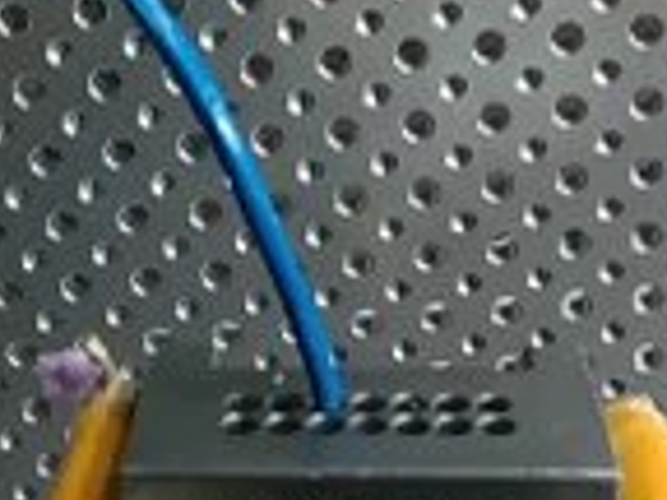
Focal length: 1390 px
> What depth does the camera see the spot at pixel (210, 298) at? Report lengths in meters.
0.395 m
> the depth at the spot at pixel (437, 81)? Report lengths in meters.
0.362 m
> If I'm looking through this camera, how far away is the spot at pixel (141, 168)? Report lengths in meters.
0.375 m
